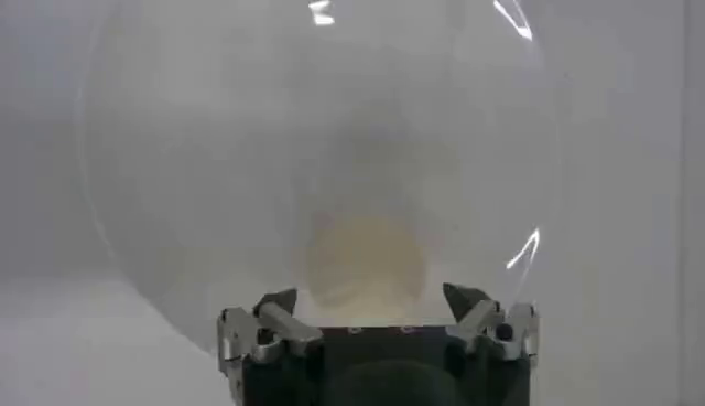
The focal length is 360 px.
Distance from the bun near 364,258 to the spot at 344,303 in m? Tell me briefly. Roughly 0.033 m.
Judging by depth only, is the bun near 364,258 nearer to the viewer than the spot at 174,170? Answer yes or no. no
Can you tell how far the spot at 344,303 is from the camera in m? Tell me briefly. Close to 0.246 m.
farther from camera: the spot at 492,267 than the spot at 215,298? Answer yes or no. yes
